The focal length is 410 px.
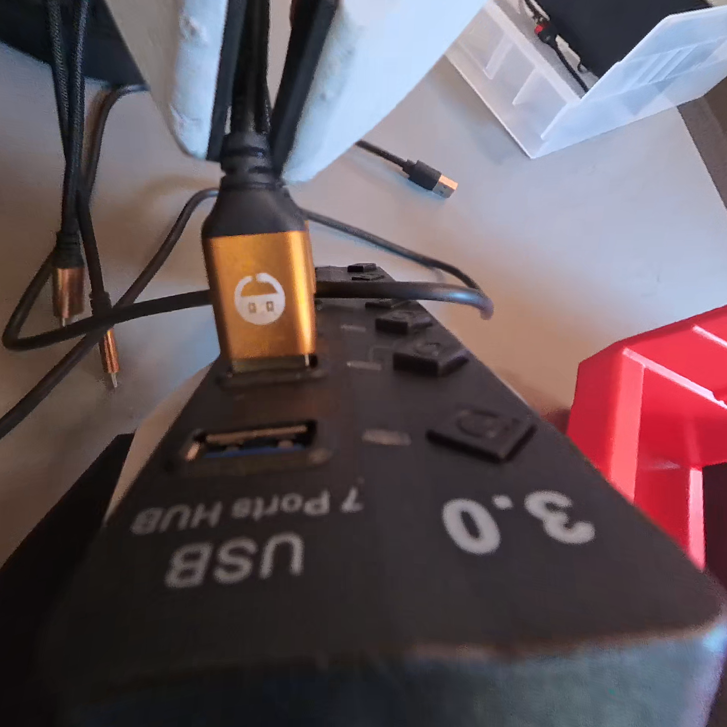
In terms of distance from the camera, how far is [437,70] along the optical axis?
0.332 meters

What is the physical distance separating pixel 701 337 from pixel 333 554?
20.3 centimetres

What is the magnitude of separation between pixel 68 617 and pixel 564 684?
3.9 centimetres

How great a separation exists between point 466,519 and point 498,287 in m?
0.245

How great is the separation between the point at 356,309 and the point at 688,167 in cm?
43.5

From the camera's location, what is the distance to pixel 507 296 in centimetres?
26.4

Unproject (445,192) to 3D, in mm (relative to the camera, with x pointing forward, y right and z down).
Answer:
(277, 52, -110)

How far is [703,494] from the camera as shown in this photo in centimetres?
23.8

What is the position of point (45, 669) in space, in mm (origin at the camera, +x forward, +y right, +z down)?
(34, -28, 27)

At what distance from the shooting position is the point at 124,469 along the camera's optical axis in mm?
78

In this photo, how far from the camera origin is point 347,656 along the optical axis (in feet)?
0.089

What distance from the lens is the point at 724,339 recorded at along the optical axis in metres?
0.176

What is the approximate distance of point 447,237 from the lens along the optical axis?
0.879ft

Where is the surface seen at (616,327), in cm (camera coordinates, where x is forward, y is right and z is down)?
(28.0, 16.4, -2.2)

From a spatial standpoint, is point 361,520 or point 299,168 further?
point 299,168

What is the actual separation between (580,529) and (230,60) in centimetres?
6.1

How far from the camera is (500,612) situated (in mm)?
30

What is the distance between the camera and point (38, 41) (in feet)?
0.714

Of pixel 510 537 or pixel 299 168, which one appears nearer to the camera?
pixel 510 537

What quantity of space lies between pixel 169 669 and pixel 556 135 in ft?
1.172
